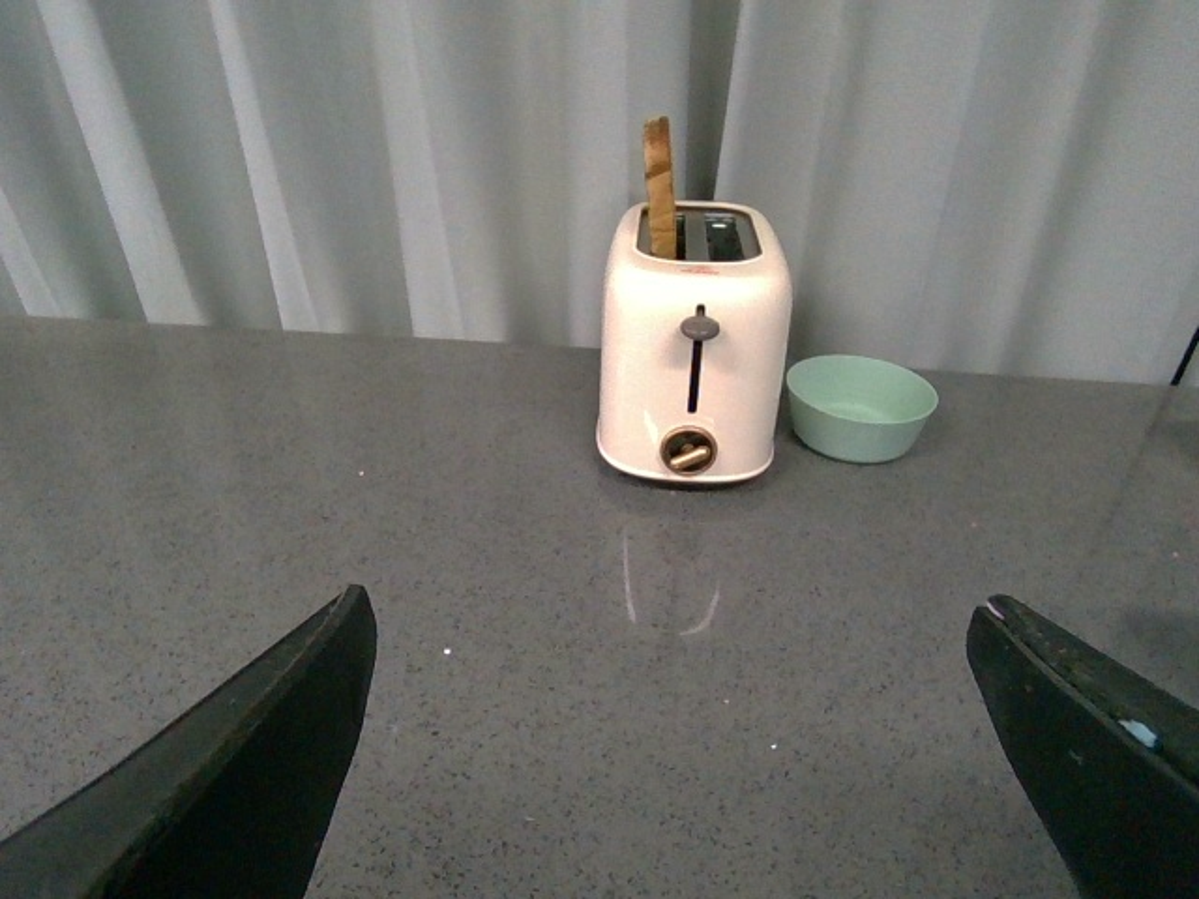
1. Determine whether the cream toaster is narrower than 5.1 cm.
No
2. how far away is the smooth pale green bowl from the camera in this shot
About 57.1 cm
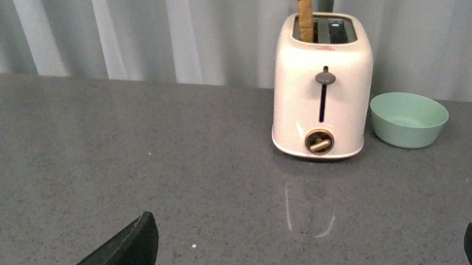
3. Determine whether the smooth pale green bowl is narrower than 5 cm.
No
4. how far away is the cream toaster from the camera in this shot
About 46.5 cm
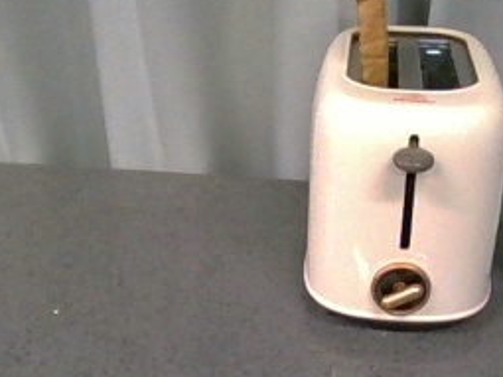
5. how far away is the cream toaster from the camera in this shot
About 45.9 cm
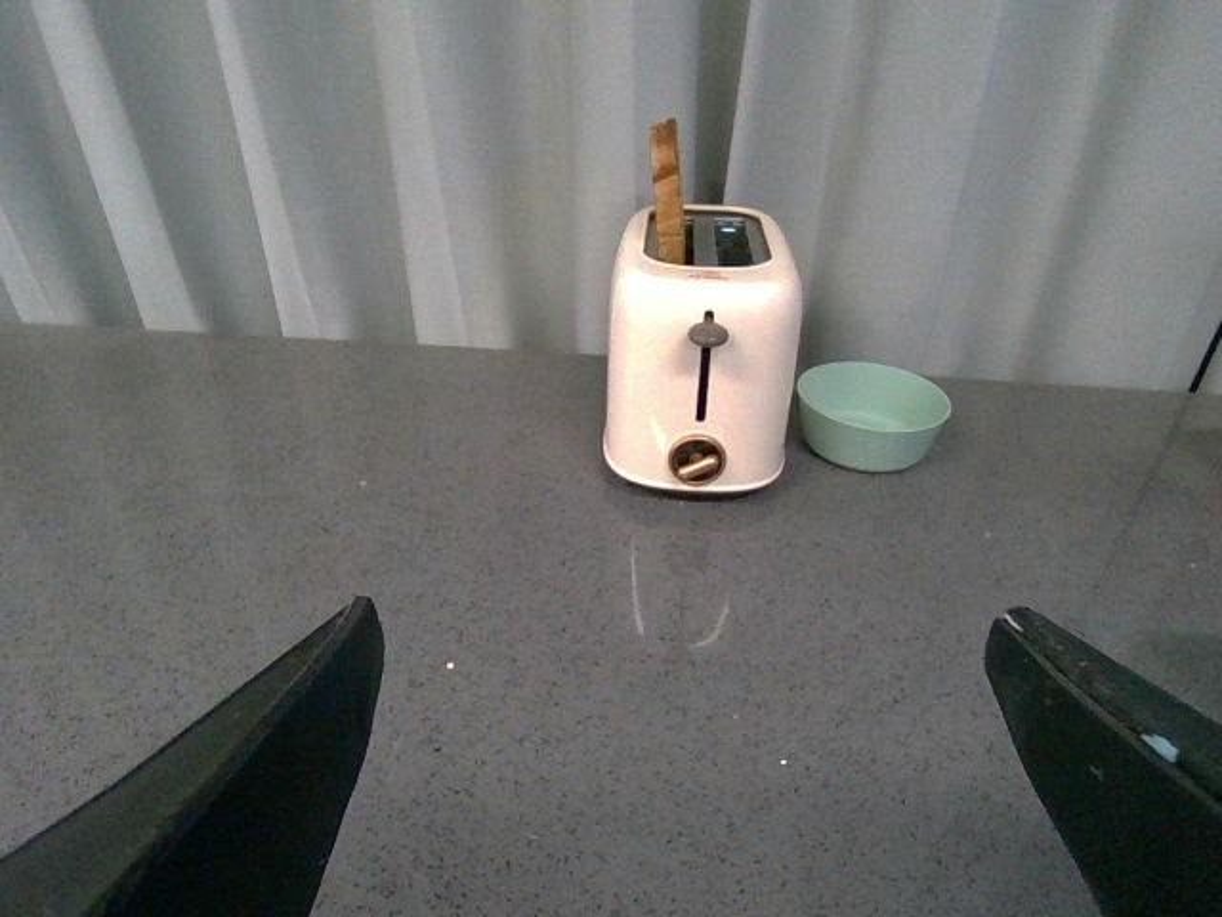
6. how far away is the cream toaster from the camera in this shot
About 47.7 cm
